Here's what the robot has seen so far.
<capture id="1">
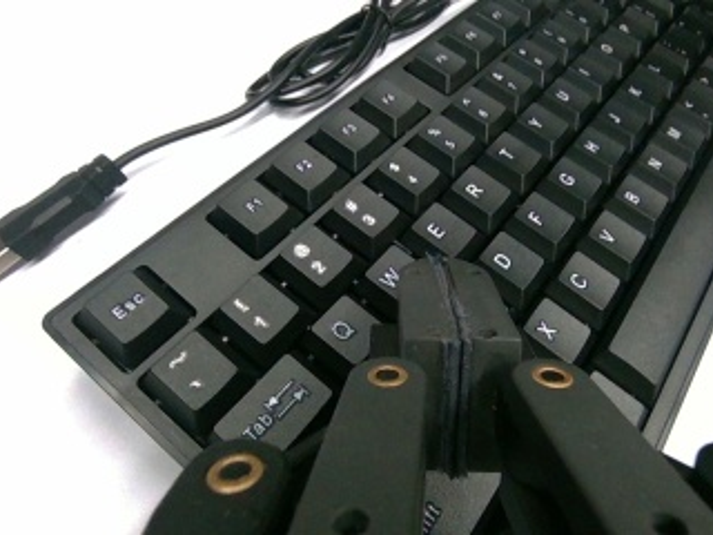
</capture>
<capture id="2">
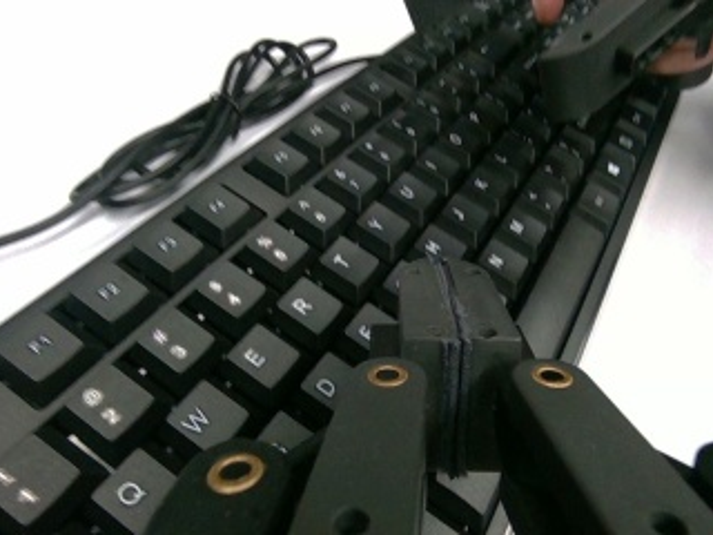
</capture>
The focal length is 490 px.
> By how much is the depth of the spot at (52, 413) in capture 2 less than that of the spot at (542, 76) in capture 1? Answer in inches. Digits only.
2.1
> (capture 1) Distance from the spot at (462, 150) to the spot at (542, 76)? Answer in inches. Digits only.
2.1
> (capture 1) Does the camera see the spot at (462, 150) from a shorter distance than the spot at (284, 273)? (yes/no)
No
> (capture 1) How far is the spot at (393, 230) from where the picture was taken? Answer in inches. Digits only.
5.1
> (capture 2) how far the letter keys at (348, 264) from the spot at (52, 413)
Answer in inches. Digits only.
3.1
